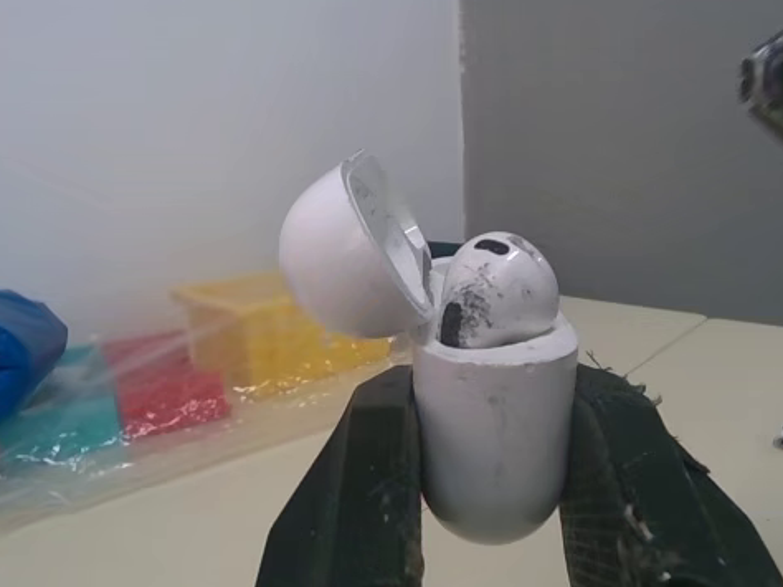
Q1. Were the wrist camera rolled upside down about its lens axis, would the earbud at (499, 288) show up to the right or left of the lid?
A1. left

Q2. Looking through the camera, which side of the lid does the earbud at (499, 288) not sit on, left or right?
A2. left

